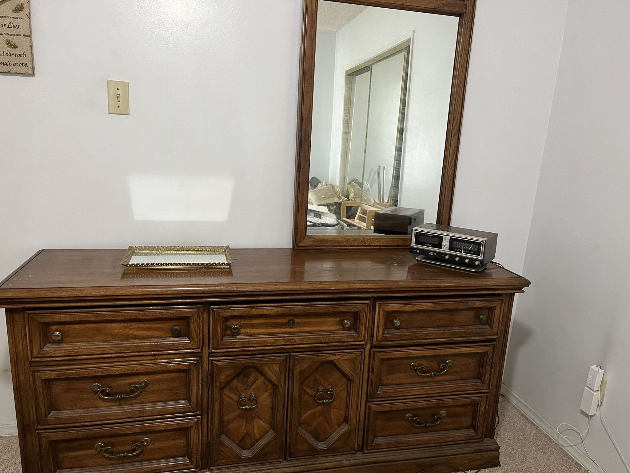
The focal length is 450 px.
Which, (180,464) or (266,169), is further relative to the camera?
(266,169)

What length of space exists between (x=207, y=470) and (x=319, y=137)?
4.04 feet

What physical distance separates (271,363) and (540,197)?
145 cm

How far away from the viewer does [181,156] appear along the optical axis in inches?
66.9

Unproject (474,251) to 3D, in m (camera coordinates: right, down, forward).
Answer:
(0.56, 0.05, 1.61)

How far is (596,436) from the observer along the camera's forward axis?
1.79m

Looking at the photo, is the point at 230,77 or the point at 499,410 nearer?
the point at 230,77

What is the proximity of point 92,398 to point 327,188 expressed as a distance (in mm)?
1069

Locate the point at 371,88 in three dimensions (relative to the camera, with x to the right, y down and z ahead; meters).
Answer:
(0.21, -0.56, 1.74)

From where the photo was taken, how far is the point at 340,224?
183cm

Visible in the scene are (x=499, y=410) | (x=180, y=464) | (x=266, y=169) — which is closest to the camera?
(x=180, y=464)

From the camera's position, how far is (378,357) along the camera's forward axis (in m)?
1.55

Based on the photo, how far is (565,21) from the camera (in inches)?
76.8

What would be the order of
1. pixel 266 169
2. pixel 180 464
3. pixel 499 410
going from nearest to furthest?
pixel 180 464 → pixel 266 169 → pixel 499 410

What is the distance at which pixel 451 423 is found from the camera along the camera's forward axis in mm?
1709

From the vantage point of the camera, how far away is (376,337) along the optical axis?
1.53 m

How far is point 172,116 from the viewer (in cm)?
167

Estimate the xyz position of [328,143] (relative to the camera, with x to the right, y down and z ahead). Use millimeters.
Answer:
(54, -356, 1750)

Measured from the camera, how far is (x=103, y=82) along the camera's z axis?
1.59m

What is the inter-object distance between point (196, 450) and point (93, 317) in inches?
21.9

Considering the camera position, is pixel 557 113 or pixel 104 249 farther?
pixel 557 113

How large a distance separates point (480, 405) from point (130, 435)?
1.23 m

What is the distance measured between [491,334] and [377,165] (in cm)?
76
